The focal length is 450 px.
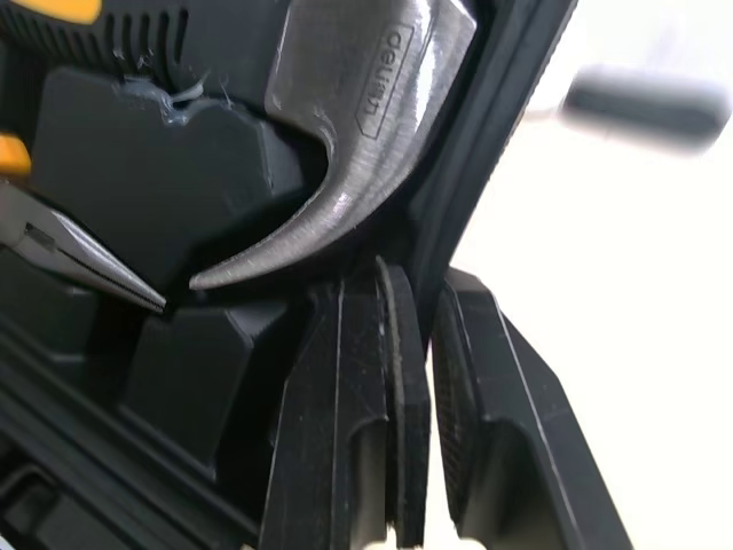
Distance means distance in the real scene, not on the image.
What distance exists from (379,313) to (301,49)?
0.163 ft

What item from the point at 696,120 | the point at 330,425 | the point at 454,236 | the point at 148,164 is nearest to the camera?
the point at 330,425

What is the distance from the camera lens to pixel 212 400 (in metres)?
0.095

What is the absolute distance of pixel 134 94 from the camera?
0.097 metres

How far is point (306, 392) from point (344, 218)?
35 millimetres

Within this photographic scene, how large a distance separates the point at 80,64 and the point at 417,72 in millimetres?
84

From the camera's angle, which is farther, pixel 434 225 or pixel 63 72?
pixel 63 72

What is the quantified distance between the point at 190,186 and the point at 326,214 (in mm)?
32

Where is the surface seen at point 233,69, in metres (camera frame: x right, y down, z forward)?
(-0.025, -0.041, 0.088)

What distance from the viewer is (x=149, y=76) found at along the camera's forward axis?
0.098 metres

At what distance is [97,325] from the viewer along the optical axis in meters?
0.120

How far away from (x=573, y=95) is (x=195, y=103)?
35.9 centimetres

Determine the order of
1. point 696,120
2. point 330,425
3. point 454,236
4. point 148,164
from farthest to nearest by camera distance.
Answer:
point 696,120 > point 148,164 > point 454,236 > point 330,425

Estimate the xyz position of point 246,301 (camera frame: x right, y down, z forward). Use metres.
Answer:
(-0.025, 0.006, 0.096)

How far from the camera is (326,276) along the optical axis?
98 millimetres

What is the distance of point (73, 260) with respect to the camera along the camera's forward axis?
11.3 cm

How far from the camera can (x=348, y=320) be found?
0.071 meters

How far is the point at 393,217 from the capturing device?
8.6 cm

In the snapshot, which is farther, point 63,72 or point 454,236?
point 63,72

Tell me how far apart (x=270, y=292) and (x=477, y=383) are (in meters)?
0.052

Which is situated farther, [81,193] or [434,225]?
[81,193]

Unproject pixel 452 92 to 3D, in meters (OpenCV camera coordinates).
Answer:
(0.015, -0.030, 0.074)

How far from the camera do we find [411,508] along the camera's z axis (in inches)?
2.42
